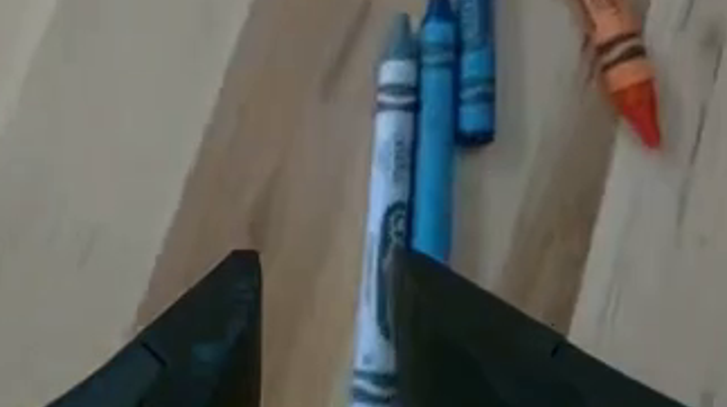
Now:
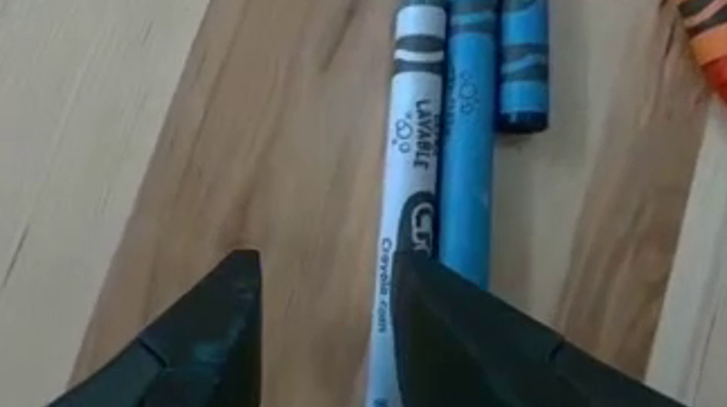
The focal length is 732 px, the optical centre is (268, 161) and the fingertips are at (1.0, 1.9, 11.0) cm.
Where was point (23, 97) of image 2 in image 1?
[92, 122]
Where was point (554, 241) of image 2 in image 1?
[500, 228]
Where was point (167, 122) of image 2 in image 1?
[204, 141]
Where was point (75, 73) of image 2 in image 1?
[132, 103]
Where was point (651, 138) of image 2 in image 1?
[574, 147]
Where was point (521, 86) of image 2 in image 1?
[473, 109]
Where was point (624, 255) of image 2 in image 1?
[553, 238]
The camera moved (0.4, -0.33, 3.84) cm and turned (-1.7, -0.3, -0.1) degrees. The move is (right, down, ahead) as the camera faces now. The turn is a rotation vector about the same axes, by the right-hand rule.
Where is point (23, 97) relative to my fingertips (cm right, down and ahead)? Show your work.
Same point in image 1: (92, 122)
Lens distortion: small
With the camera's turn undone = (92, 122) rotated by (1.7, 0.3, 0.1) degrees = (96, 100)
Shift in x = 96 − 23 = 73 px
Pixels from centre = 96 − 268 = -172 px
Depth = (focal length × move right − pixels from centre × move ahead) / shift = (732 × 0.4 − (-172) × 3.84) / 73 = (292.8 − (-660.48)) / 73 = 953.28 / 73 = 13.1 cm
Right of the camera = (x − centre x) × depth / focal length = (23 − 268) × 13.1 / 732 = -4.4 cm
Down from the camera = (y − centre y) × depth / focal length = (97 − 161) × 13.1 / 732 = -1.1 cm
Offset = (right, down, depth) − fingertips = (-4.4, -1.1, 13.1) − (1.0, 1.9, 11.0) = (-5.4, -3.0, 2.1) cm
Would closing now pinch that exact spot? no
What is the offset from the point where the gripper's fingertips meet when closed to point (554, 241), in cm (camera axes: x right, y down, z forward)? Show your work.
Same point in image 1: (500, 228)
Lens distortion: small
With the camera's turn undone = (500, 228) rotated by (1.7, 0.3, 0.1) degrees = (504, 207)
Shift in x = 504 − 554 = -50 px
Pixels from centre = 504 − 268 = 236 px
Depth = (focal length × move right − pixels from centre × move ahead) / shift = (732 × 0.4 − 236 × 3.84) / (-50) = (292.8 − 906.24) / (-50) = -613.44 / (-50) = 12.3 cm
Right of the camera = (x − centre x) × depth / focal length = (554 − 268) × 12.3 / 732 = 4.8 cm
Down from the camera = (y − centre y) × depth / focal length = (241 − 161) × 12.3 / 732 = 1.3 cm
Offset = (right, down, depth) − fingertips = (4.8, 1.3, 12.3) − (1.0, 1.9, 11.0) = (3.8, -0.6, 1.3) cm
Would closing now pinch that exact spot? maybe
